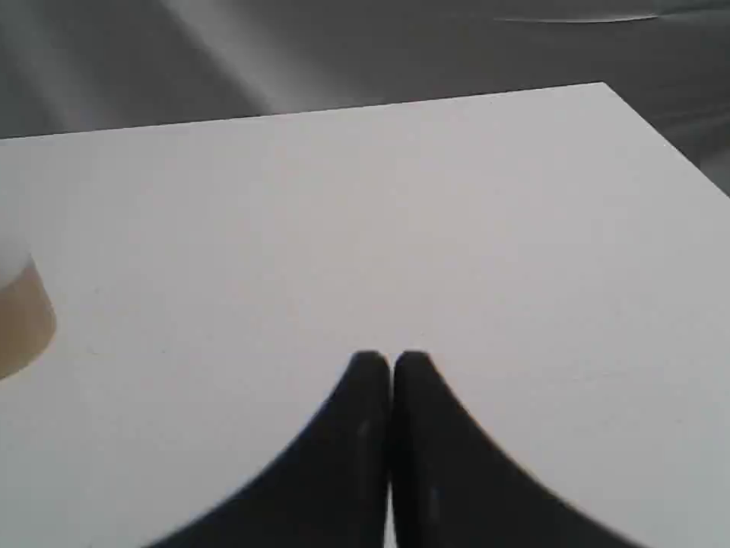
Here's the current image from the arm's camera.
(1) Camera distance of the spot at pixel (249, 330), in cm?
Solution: 40 centimeters from the camera.
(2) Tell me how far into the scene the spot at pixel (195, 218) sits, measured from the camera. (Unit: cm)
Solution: Close to 51 centimeters.
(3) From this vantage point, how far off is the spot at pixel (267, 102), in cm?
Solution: 114 centimeters or so.
